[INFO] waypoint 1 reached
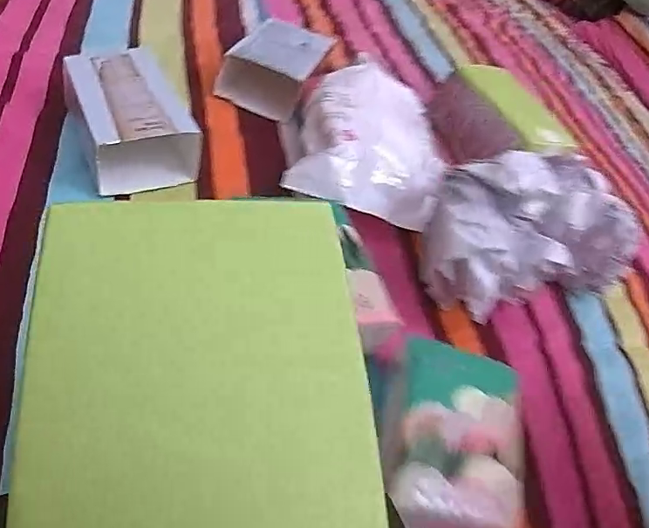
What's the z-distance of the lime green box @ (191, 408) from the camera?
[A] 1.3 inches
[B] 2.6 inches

B

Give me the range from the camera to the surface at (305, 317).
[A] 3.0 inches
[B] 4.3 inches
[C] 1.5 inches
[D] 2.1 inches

A

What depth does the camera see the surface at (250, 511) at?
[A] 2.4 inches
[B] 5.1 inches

A

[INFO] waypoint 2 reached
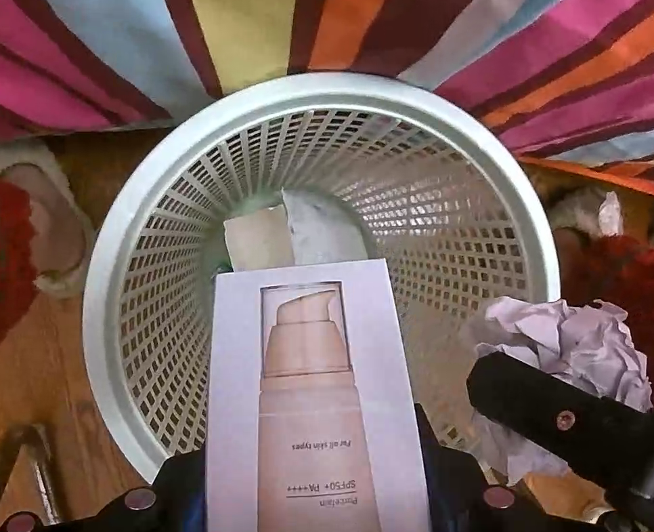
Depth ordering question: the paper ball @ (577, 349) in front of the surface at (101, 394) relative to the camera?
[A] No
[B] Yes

B

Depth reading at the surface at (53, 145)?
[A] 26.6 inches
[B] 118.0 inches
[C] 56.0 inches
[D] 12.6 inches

D

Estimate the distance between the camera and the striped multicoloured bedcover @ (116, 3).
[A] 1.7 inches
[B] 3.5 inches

B

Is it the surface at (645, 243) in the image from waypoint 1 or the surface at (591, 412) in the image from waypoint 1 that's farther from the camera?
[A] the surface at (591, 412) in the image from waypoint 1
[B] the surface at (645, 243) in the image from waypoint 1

B

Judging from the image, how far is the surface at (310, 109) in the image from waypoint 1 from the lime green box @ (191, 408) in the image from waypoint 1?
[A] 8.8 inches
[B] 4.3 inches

A

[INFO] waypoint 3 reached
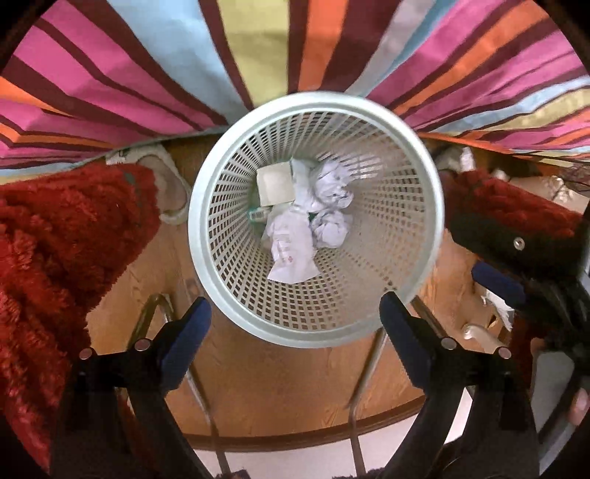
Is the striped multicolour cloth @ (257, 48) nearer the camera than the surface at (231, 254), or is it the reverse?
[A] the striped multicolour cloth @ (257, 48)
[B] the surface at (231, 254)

A

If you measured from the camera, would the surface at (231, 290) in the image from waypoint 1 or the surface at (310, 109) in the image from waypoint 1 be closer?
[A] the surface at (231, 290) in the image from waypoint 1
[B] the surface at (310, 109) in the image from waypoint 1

A

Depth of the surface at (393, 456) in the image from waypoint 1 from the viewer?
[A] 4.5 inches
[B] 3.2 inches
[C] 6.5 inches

C

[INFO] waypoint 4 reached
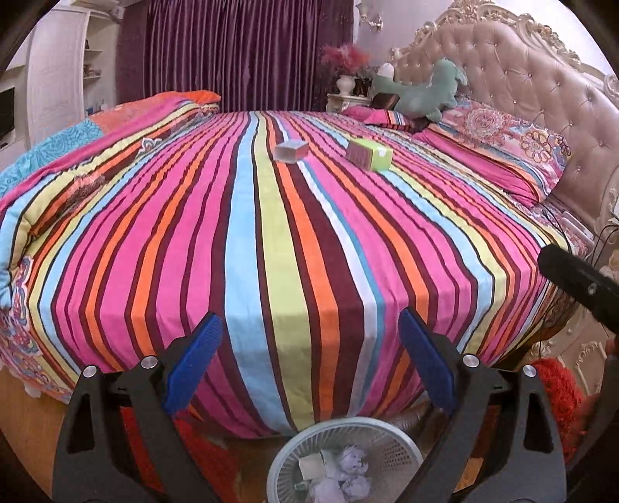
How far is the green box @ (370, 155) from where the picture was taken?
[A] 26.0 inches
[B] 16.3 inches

B

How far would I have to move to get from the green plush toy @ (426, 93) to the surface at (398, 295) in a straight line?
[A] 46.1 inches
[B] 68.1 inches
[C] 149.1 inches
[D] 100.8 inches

A

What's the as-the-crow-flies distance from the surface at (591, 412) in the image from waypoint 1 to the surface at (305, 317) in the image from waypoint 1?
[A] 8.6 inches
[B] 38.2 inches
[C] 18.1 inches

A

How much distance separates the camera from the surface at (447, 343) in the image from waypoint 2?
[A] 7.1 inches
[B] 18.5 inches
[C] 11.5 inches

C

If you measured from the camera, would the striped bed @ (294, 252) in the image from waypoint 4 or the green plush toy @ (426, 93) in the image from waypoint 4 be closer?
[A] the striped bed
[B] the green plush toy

A

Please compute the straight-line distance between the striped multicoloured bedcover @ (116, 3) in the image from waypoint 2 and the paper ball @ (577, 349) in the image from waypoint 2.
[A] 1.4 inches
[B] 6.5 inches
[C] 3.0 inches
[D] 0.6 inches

B

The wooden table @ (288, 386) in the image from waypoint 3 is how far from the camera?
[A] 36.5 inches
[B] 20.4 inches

B

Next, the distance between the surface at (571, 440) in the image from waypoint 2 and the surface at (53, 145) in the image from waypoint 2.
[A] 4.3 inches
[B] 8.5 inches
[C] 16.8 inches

C

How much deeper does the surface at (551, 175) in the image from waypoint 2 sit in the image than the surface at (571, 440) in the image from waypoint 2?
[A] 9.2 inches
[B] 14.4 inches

B

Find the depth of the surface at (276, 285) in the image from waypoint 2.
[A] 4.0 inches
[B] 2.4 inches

A

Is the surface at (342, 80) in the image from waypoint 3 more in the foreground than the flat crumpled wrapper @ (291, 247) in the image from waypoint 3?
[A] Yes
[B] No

A

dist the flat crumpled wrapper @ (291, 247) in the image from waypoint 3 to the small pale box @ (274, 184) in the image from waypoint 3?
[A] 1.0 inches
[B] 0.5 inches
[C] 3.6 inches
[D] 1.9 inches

C

